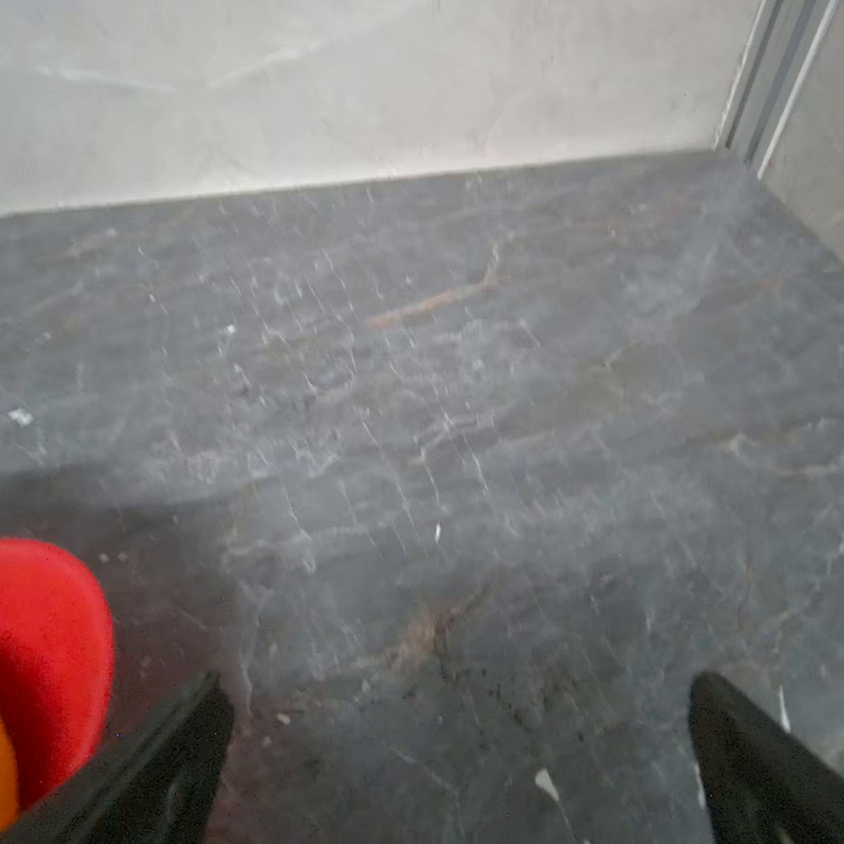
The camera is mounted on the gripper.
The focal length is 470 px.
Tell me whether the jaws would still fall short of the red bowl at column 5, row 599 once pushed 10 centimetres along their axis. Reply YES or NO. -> NO
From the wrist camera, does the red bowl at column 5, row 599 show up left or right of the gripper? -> Should be left.
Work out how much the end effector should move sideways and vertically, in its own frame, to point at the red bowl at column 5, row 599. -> Move the gripper 13.9 centimetres left and 2.3 centimetres down.
